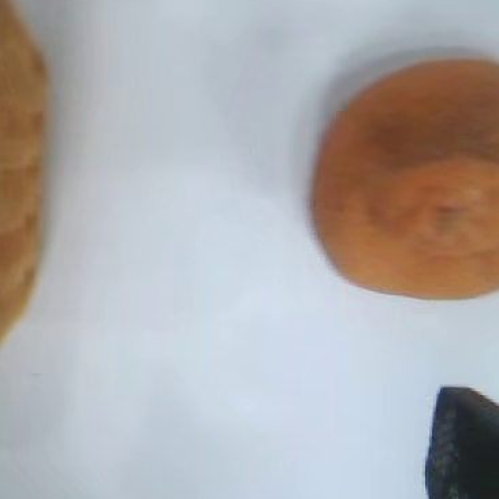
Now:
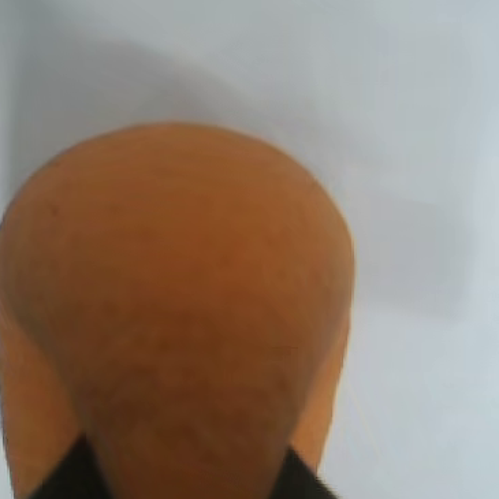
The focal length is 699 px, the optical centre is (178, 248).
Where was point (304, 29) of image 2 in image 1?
out of view
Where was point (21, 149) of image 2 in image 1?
[346, 70]
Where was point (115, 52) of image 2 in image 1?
[412, 21]
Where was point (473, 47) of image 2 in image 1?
out of view
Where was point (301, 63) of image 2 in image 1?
out of view
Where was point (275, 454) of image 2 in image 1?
on the gripper
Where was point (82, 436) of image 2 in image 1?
on the gripper
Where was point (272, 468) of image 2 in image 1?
on the gripper
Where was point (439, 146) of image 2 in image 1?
out of view
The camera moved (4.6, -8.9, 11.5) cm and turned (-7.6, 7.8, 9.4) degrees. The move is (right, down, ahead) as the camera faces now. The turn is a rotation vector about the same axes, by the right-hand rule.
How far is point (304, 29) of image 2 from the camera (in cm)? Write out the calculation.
In image 1: out of view, so can't triangulate
Depth ≈ 13.3 cm
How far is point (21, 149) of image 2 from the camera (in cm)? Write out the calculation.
In image 1: (346, 70)
Lens distortion: small
With the camera's turn undone = (346, 70) rotated by (7.6, -7.8, -9.4) degrees = (214, -46)
Disparity in y = -46 - 149 = -195 px
Pixels from centre = -46 - 248 = -294 px
Depth = (focal length · move down - pixels from centre · move ahead) / disparity = (699 · (-8.9) - (-294) · 11.5) / (-195) = (-6221.1 - (-3381)) / (-195) = -2840.1 / (-195) = 14.6 cm
